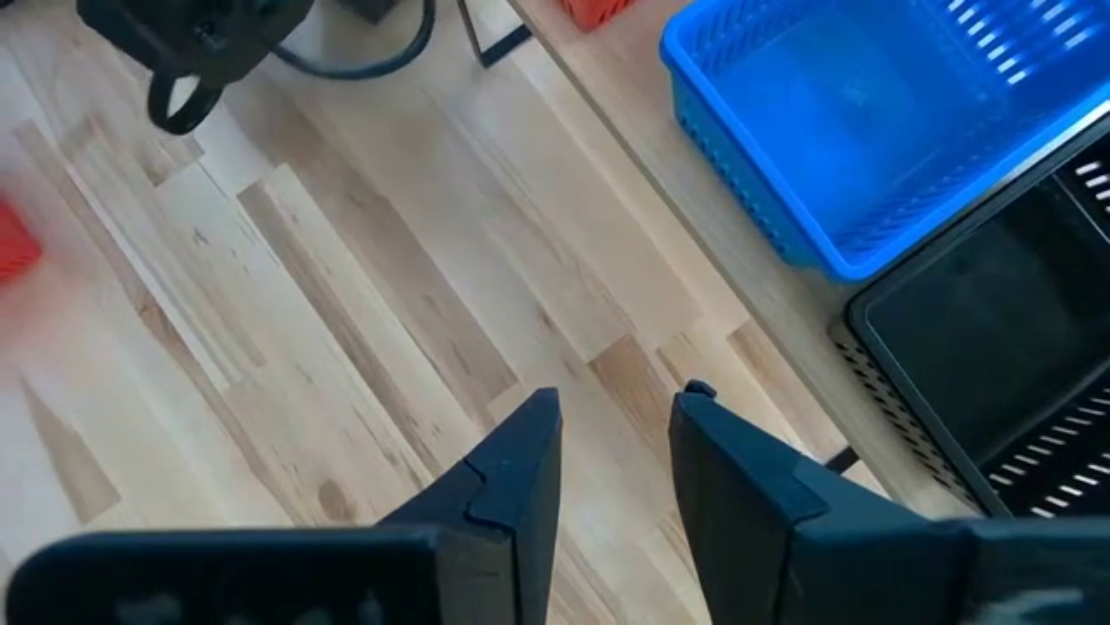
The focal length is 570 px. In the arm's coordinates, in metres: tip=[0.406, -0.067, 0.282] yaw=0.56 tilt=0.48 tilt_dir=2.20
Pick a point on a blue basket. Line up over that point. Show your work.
Blue basket: pixel (864, 106)
Where the gripper would land: (593, 391)
Error right in the image ≈ 0.123 m
Error up in the image ≈ 0.133 m
Image right, in the arm's axes = (cos(yaw), sin(yaw)) = (cos(0.56), sin(0.56)) = (0.847, 0.531)
Image up, in the arm's axes = (-sin(yaw), cos(yaw)) = (-0.531, 0.847)
Move = error right * image right + error up * image up = 0.123 * (0.847, 0.531) + 0.133 * (-0.531, 0.847) = (0.034, 0.178) m
Target = tip + move = (0.406, -0.067) + (0.034, 0.178) = (0.440, 0.111) m
Length of the move = sqrt(0.034^2 + 0.178^2) = 0.181 m
Already lined up (within 0.02 m)? 0.181 >= 0.02, so no
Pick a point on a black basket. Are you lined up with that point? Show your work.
Black basket: pixel (973, 335)
Where the gripper would land: (593, 391)
Error right in the image ≈ 0.172 m
Error up in the image ≈ 0.028 m
Image right, in the arm's axes = (cos(yaw), sin(yaw)) = (cos(0.56), sin(0.56)) = (0.847, 0.531)
Image up, in the arm's axes = (-sin(yaw), cos(yaw)) = (-0.531, 0.847)
Move = error right * image right + error up * image up = 0.172 * (0.847, 0.531) + 0.028 * (-0.531, 0.847) = (0.131, 0.115) m
Target = tip + move = (0.406, -0.067) + (0.131, 0.115) = (0.537, 0.048) m
Length of the move = sqrt(0.131^2 + 0.115^2) = 0.174 m
Lined up (within 0.02 m)? 0.174 >= 0.02, so no
